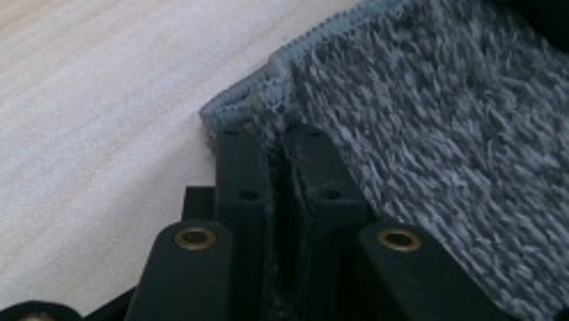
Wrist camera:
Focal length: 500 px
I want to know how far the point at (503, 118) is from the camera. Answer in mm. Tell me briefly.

Relative to the camera, the point at (503, 118) sits at a depth of 105 millimetres.

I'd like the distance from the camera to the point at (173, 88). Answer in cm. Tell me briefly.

Seen from the camera, the point at (173, 88) lies at a depth of 12.3 centimetres.

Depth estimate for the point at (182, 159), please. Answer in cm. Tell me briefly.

Along the camera's viewing axis, the point at (182, 159) is 11.8 centimetres out.

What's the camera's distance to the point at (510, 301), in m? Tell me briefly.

The point at (510, 301) has a depth from the camera of 0.094 metres.

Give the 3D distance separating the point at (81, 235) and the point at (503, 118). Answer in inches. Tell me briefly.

Measured point to point, the point at (81, 235) and the point at (503, 118) are 3.7 inches apart.

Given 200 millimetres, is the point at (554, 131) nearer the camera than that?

Yes

